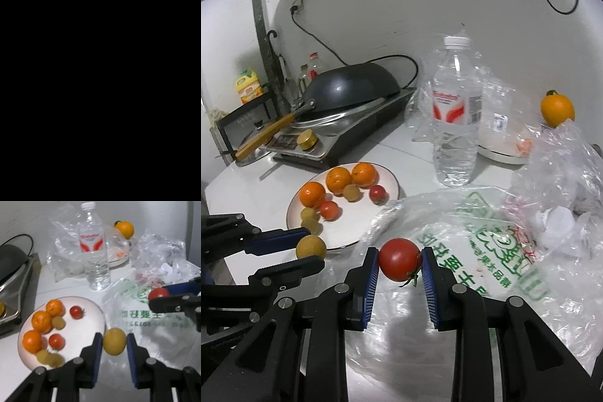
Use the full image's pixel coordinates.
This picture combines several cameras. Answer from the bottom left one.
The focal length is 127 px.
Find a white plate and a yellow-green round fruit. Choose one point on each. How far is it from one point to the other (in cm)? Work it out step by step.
White plate: pixel (91, 308), depth ≈ 25.0 cm
Yellow-green round fruit: pixel (114, 344), depth ≈ 11.1 cm
Offset across the image ≈ 5.2 cm
Depth offset = 25.0 − 11.1 = 13.9 cm
Straight-line distance = √(offset across the image² + depth offset²) = √(5.2² + 13.9²) = 14.8 cm
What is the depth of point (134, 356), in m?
0.085
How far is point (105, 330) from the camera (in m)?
0.198
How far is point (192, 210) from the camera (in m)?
0.598
